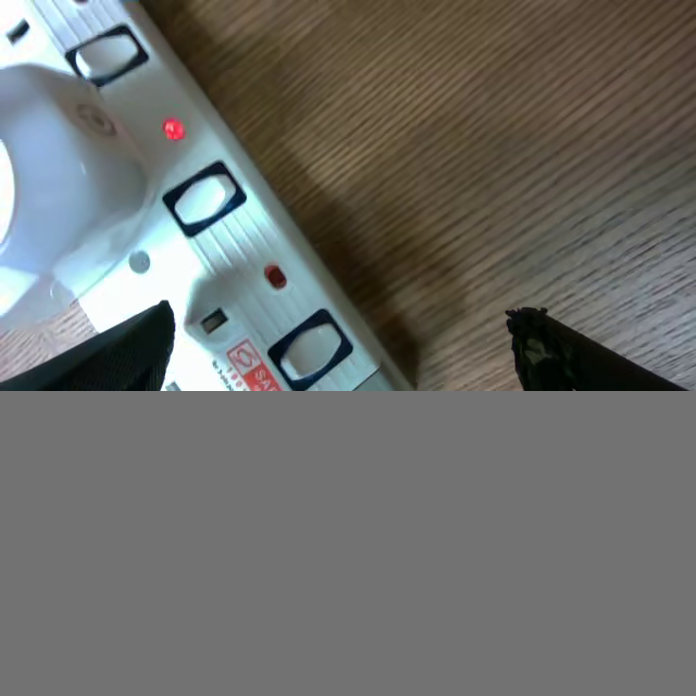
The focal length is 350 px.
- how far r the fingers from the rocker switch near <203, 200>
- 5.5 centimeters.
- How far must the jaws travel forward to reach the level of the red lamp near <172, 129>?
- 3.4 centimeters.
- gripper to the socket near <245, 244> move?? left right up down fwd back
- Left by 2.9 centimeters, then up by 1.4 centimeters, then forward by 1.7 centimeters.
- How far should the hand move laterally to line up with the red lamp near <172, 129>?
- Left by 5.3 centimeters.
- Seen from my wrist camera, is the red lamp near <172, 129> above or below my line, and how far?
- Up by 4.5 centimeters.
